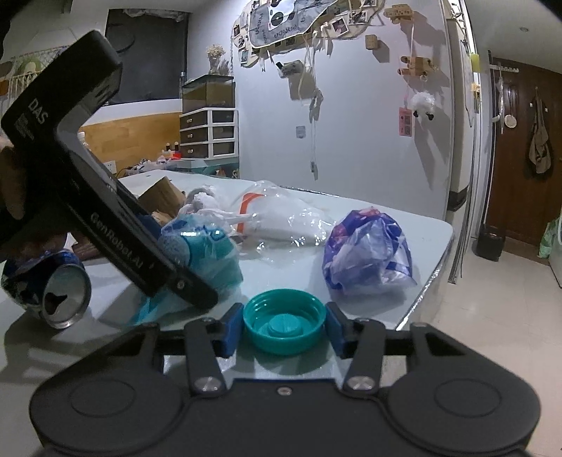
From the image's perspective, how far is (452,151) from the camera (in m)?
0.726

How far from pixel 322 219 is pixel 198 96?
1366mm

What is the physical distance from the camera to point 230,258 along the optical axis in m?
0.182

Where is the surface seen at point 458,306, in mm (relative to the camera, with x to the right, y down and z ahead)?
(1007, 368, 1279)

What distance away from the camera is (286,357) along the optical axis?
13.6 centimetres

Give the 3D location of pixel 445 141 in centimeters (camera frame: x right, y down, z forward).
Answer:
(53.2, -34.8, 71.7)

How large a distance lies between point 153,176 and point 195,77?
3.869 ft

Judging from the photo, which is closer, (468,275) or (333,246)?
(333,246)

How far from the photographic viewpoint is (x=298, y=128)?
1.129m

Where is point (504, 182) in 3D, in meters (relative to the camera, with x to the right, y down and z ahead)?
(2.236, -0.635, 1.959)

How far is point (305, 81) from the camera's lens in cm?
100.8

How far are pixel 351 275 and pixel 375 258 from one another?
21 millimetres

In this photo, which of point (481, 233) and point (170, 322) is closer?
point (170, 322)

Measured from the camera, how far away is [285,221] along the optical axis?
281 millimetres

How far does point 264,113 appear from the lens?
4.070 ft

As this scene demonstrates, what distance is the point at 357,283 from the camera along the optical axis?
7.12 inches

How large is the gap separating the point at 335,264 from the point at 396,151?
83.6 cm

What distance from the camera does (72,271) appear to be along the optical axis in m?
0.147

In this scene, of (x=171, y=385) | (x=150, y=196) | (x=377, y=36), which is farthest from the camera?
(x=377, y=36)

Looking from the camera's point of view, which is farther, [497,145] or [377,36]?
[497,145]

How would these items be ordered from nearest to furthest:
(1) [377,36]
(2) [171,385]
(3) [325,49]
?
(2) [171,385] < (1) [377,36] < (3) [325,49]

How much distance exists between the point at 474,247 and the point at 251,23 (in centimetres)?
242.6

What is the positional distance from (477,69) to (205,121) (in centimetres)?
142.4
